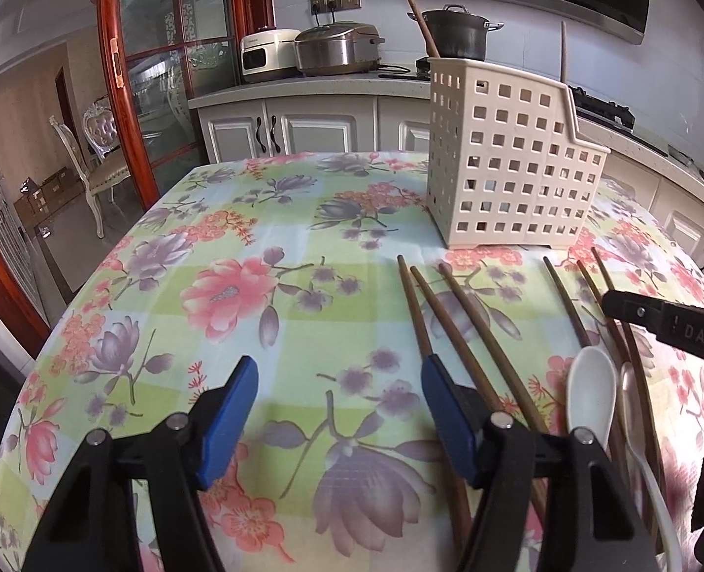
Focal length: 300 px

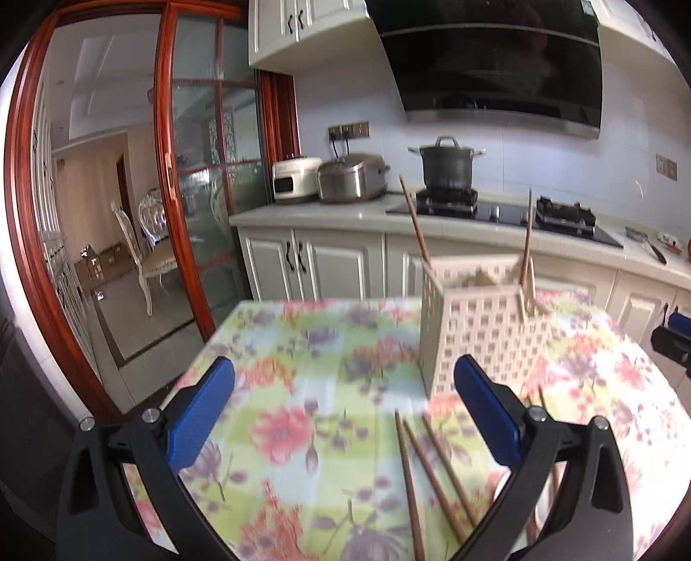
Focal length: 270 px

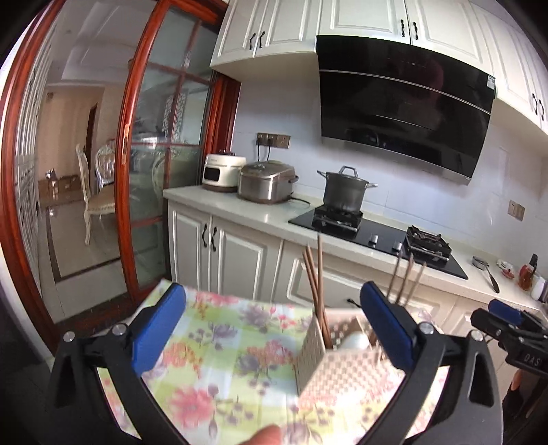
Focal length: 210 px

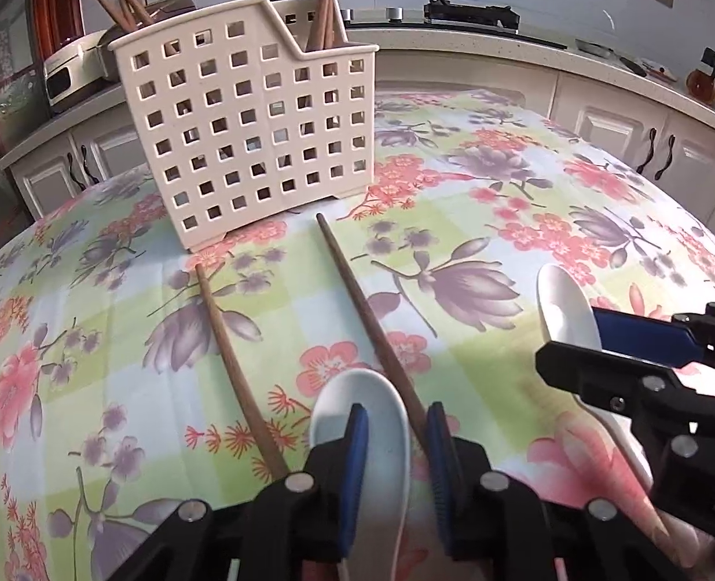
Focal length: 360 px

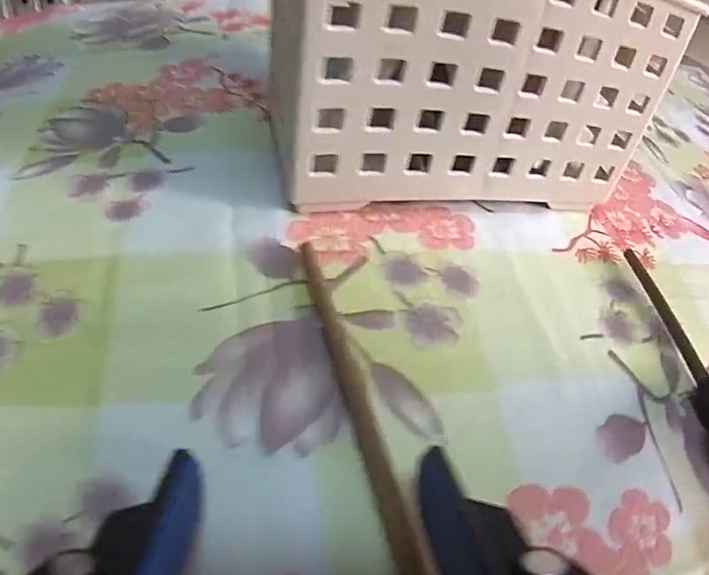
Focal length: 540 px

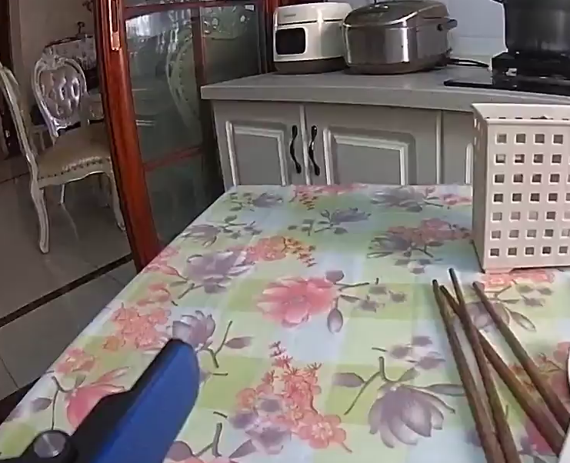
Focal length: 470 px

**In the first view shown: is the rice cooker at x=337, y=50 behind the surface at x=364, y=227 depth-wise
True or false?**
true

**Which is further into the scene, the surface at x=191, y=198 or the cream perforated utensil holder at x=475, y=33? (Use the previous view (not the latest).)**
the surface at x=191, y=198

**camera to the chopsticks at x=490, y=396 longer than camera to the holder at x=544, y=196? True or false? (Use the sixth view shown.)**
false

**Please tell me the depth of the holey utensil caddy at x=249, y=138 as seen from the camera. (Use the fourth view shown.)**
approximately 19.0 cm

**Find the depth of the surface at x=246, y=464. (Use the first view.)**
approximately 12.2 cm

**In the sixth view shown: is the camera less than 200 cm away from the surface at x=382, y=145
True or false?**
true

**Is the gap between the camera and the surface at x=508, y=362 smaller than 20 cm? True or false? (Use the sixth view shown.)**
false

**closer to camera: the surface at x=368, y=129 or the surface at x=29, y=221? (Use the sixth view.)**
the surface at x=368, y=129

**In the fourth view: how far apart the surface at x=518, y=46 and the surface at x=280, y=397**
approximately 66.0 cm

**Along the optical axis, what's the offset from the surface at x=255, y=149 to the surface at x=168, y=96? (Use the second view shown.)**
approximately -61.5 cm

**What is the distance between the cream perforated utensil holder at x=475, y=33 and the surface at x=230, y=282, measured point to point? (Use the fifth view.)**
approximately 11.0 cm

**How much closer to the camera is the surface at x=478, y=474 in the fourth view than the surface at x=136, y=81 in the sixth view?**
134.4 cm

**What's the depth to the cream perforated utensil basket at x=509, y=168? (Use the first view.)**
approximately 19.0 cm

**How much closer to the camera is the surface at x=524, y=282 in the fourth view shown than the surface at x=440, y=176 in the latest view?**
80.5 cm

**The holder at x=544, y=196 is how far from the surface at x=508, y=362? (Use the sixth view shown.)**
approximately 15.9 cm

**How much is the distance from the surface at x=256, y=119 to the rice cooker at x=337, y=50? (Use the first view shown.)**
approximately 36.5 cm

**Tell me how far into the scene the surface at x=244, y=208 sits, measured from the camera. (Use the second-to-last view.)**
approximately 19.4 cm

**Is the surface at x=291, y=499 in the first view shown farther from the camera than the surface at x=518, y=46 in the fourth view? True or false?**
false

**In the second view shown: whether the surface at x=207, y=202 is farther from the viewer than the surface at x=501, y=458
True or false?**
true

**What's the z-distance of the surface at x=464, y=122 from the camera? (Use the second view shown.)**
approximately 97.1 cm

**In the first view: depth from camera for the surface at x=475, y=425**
approximately 7.4 cm

